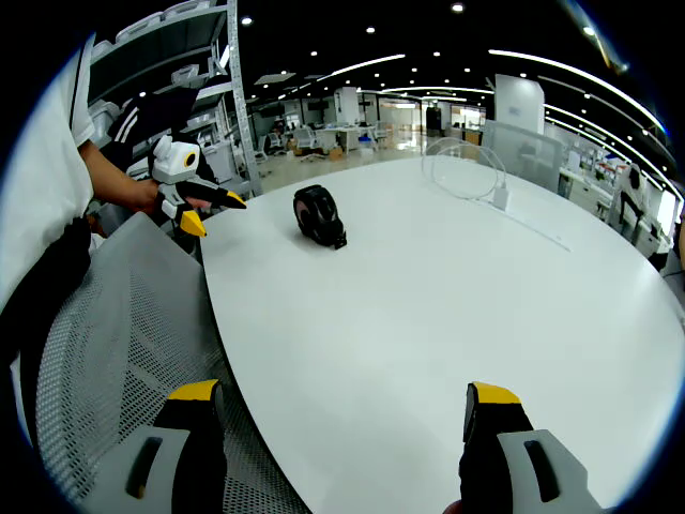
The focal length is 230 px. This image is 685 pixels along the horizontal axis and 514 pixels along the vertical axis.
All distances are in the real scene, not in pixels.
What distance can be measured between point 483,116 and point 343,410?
6.62m

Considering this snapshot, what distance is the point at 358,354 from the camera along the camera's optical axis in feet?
0.65

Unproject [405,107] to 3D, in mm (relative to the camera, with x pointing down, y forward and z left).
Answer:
(-4491, 4824, -1598)

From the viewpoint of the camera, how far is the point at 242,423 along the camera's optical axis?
0.497 ft

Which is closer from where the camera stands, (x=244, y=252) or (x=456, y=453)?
(x=456, y=453)

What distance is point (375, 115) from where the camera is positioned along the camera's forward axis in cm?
493.0

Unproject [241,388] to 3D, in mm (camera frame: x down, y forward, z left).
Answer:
(107, 174, 97)

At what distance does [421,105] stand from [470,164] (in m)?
5.88

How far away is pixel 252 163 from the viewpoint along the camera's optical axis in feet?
3.18

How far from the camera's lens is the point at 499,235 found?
13.29 inches

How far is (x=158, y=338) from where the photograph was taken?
7.18 inches

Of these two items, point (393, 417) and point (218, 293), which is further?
point (218, 293)

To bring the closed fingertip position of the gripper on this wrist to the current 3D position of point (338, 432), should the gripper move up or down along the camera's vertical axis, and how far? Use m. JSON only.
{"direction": "down", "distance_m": 0.061}

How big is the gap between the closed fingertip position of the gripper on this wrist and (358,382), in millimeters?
60

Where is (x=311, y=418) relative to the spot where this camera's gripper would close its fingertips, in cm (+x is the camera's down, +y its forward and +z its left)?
(5.5, 2.8, 3.1)

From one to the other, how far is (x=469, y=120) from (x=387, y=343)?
657.1cm

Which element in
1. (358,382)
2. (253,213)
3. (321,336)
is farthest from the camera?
(253,213)

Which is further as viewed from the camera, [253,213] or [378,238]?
[253,213]

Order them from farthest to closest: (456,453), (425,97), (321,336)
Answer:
(425,97), (321,336), (456,453)

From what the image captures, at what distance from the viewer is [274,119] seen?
15.658ft

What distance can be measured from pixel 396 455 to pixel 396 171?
2.357 feet

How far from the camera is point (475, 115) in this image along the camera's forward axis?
161.20 inches

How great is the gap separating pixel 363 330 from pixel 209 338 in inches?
8.28

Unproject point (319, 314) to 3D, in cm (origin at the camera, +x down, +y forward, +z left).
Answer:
(4.5, 24.1, 2.9)

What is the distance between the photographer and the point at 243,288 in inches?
11.40

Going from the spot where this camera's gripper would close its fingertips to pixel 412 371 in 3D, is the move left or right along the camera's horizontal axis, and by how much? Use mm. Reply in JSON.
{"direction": "right", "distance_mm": 54}

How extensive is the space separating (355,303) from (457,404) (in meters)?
0.15
